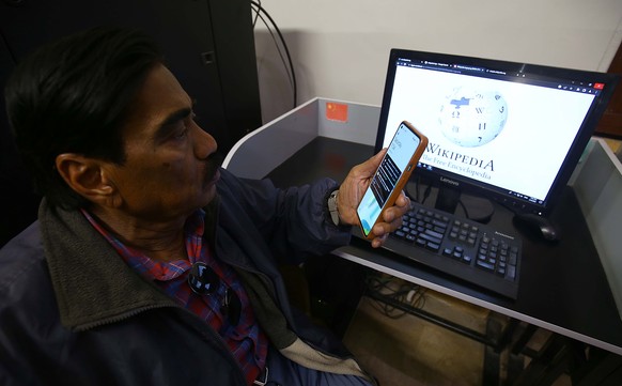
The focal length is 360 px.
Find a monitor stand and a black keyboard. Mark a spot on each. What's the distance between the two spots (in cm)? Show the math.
Monitor stand: pixel (465, 203), depth ≈ 102.8 cm
Black keyboard: pixel (460, 248), depth ≈ 82.7 cm
Gap across the image ≈ 13.9 cm
Depth gap = 102.8 - 82.7 = 20.1 cm
Total distance = sqrt(gap across the image^2 + depth gap^2) = sqrt(13.9^2 + 20.1^2) = 24.4 cm
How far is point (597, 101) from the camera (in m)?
0.702
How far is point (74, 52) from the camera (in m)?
0.550
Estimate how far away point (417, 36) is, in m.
1.228
